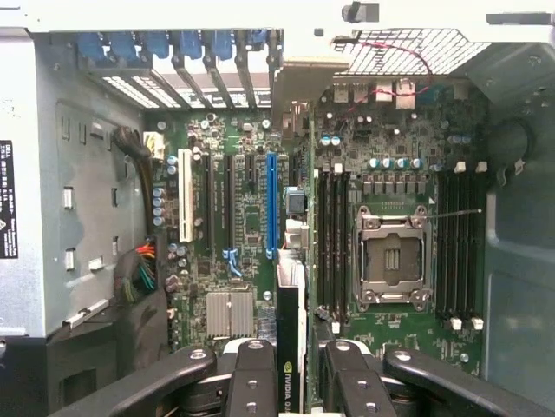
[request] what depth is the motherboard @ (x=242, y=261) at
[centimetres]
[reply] ~33.2 cm
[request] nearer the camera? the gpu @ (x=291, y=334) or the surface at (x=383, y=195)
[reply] The gpu @ (x=291, y=334)
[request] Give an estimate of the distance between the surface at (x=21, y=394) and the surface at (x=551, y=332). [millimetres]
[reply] ~351 mm
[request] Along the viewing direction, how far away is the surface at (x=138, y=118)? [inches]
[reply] ~12.3 in
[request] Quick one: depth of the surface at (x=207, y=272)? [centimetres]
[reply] ~33.1 cm
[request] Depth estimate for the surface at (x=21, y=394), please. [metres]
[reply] ~0.187 m
